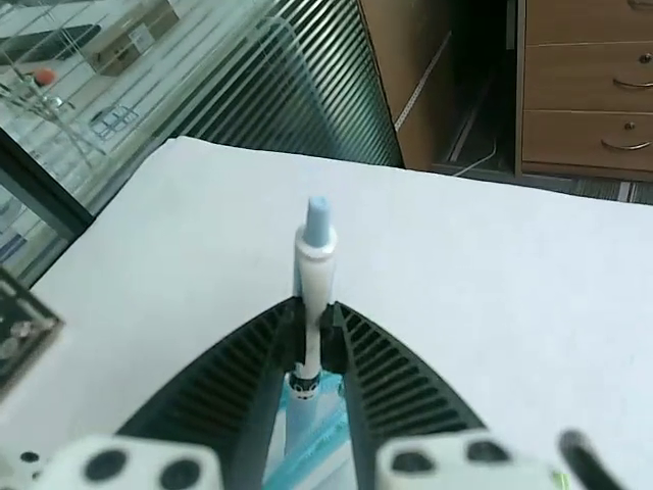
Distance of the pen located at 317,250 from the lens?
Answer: 123 mm
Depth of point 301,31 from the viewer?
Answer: 1025 mm
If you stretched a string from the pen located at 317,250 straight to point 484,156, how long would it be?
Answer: 1653 mm
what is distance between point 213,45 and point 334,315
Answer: 847 mm
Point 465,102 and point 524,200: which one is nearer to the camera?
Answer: point 524,200
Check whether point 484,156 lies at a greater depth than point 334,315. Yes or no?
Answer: yes
